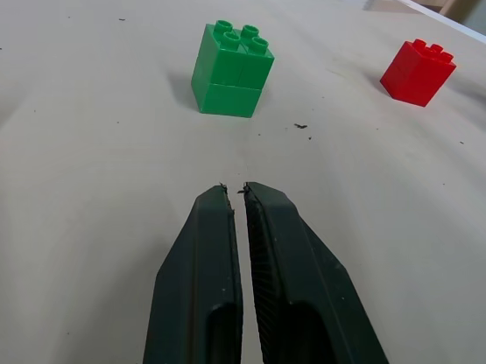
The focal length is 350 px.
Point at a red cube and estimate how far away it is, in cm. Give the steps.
Pixel: (420, 68)
Endpoints: (396, 56), (438, 89)
Size in the image = sqrt((438 - 396)^2 + (89 - 56)^2) = 53 px
True size ≈ 4.1 cm
Depth = focal length * true size / size in the image = 350 * 4.1 / 53 = 27.1 cm
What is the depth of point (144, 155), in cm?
15.5
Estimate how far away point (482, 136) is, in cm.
26.9
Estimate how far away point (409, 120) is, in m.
0.258
